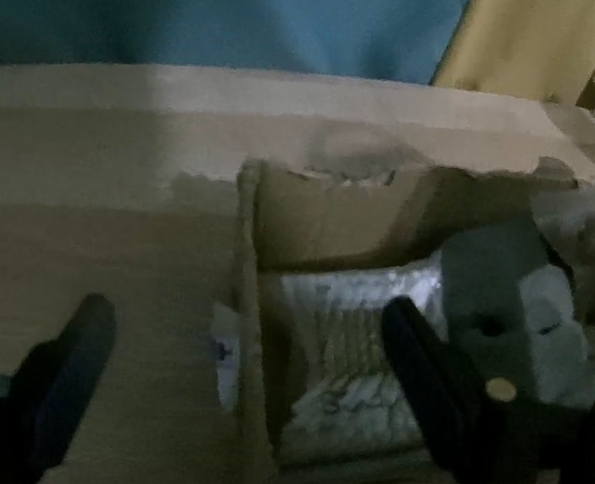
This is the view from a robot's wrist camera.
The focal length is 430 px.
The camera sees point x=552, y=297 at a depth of 186 millimeters.
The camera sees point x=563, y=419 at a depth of 73 millimeters.
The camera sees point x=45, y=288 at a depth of 178 millimeters.
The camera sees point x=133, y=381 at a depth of 164 millimeters.
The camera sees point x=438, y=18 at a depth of 324 millimeters.
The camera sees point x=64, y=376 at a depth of 77 millimeters.
